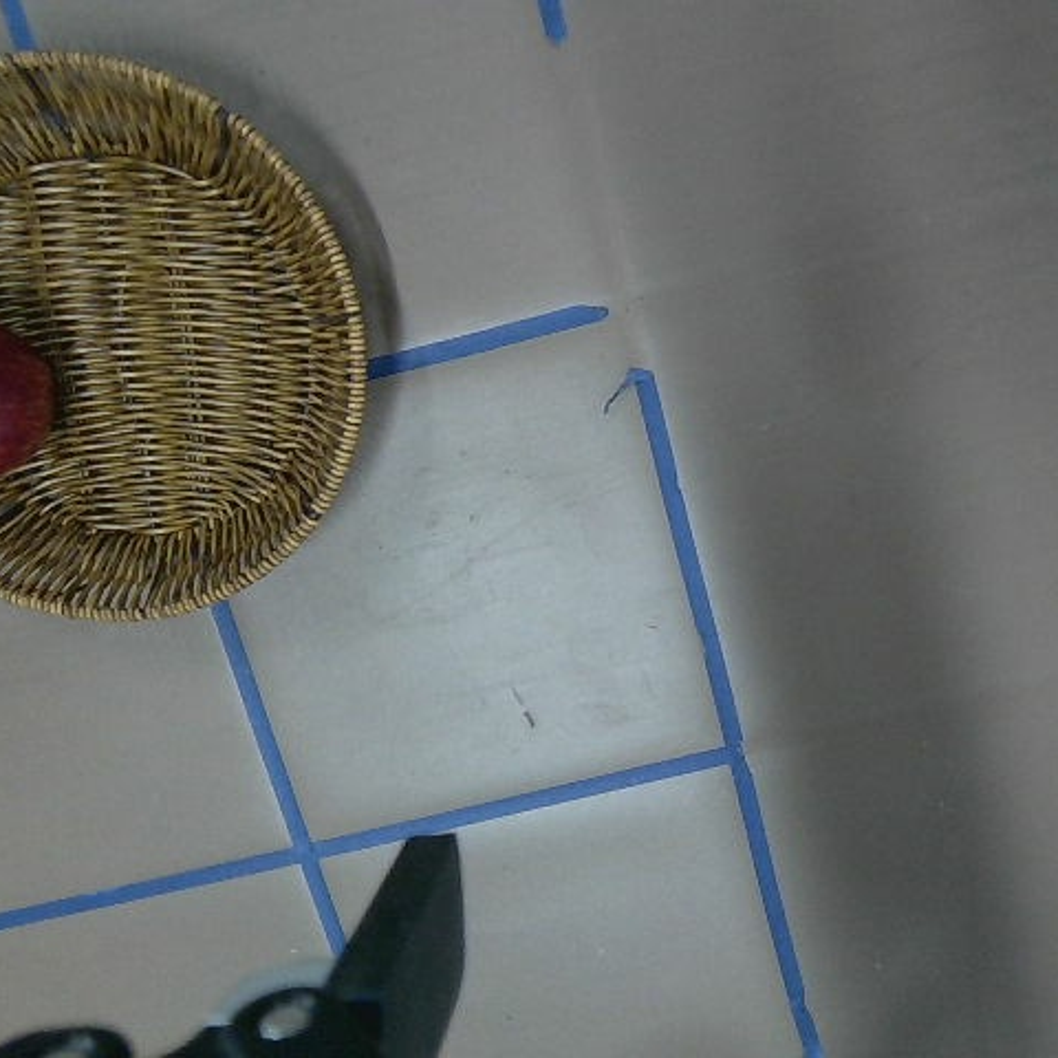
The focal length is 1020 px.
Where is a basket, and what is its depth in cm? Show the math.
Position in the image: (139, 236)
Edges: (160, 73), (160, 616)
Apparent span = 616 - 73 = 543 px
Physical span ≈ 23.9 cm
Depth = focal length × physical span / apparent span = 1020 × 23.9 / 543 = 44.9 cm
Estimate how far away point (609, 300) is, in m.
0.48
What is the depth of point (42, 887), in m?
0.55
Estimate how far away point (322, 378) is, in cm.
47.6
